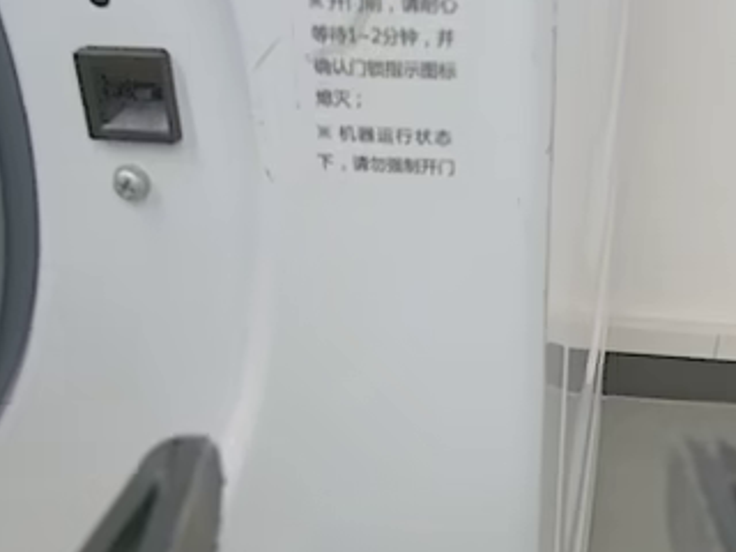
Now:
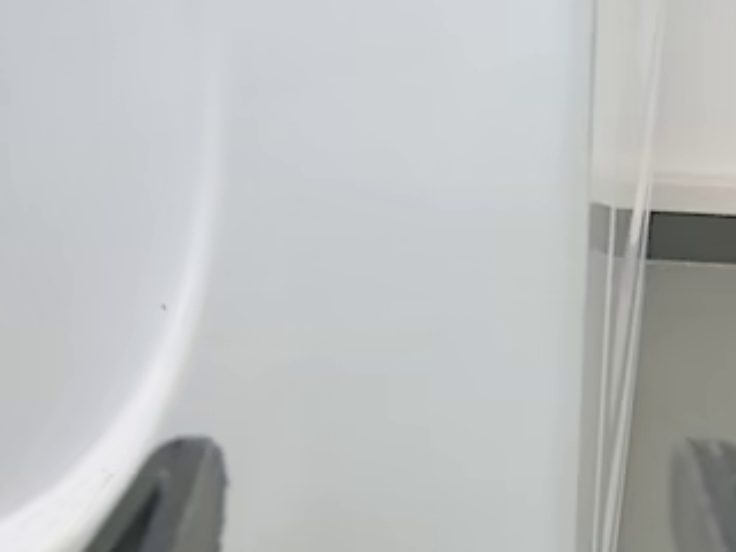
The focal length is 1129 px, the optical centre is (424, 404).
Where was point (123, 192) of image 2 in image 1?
[180, 383]
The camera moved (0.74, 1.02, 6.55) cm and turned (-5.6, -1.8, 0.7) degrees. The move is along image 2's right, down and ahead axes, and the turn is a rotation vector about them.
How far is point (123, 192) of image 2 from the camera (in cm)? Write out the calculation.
Same point in image 1: (180, 383)
Lens distortion: small
With the camera's turn undone = (180, 383) rotated by (5.6, 1.8, -0.7) degrees = (215, 275)
Parallax in x = 215 - 123 = 92 px
Pixels from centre = 215 - 424 = -209 px
Depth = (focal length * move right - pixels from centre * move ahead) / parallax = (1129 * 0.74 - (-209) * 6.55) / 92 = (835.46 - (-1368.95)) / 92 = 2204.41 / 92 = 24.0 cm
